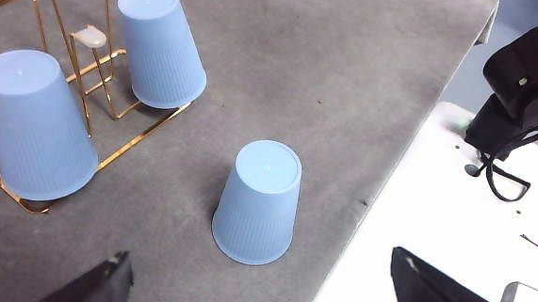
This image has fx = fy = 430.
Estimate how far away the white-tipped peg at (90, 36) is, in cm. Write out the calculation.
Real size: about 2.6 cm
Edges: (79, 30), (105, 45)
Size in pixels = sqrt((105 - 79)^2 + (45 - 30)^2) = 30 px
Distance = focal length * real size / size in pixels = 430 * 2.6 / 30 = 37.3 cm
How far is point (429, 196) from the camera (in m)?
0.499
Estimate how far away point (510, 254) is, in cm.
46.4
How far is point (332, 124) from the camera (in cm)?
54.8
